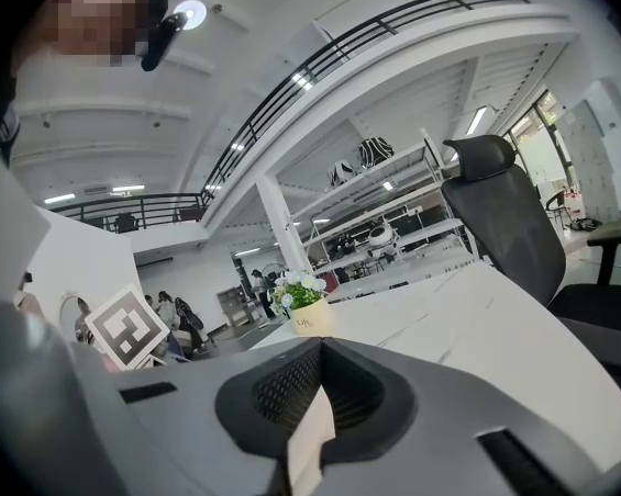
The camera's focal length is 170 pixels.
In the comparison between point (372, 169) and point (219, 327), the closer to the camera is point (372, 169).
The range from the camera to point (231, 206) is 2.90 m.
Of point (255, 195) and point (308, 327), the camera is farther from point (255, 195).
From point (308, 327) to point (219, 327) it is 4.93 m.
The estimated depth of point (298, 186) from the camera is 3.64 m.
